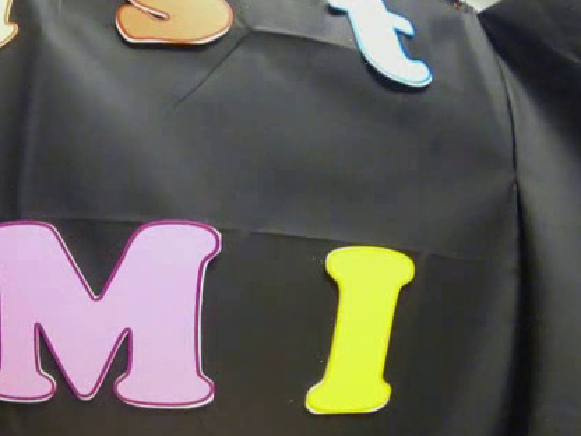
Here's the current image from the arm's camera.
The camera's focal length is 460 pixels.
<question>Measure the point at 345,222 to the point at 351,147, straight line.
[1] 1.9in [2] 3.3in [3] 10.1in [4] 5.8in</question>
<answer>4</answer>
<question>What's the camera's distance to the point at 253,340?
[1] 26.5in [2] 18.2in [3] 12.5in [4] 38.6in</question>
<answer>1</answer>
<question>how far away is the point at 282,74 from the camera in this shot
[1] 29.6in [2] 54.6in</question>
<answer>1</answer>
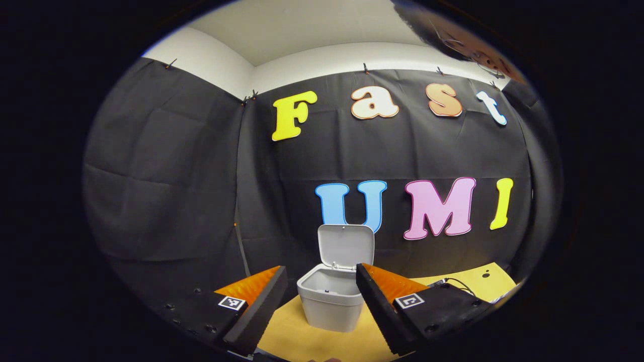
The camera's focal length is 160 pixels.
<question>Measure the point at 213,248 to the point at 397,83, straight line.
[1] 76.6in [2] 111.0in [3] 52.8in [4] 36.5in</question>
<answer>3</answer>
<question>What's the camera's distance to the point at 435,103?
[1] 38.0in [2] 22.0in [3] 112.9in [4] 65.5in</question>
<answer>2</answer>
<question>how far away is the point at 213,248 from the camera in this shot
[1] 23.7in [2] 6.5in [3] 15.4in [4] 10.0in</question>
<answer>1</answer>
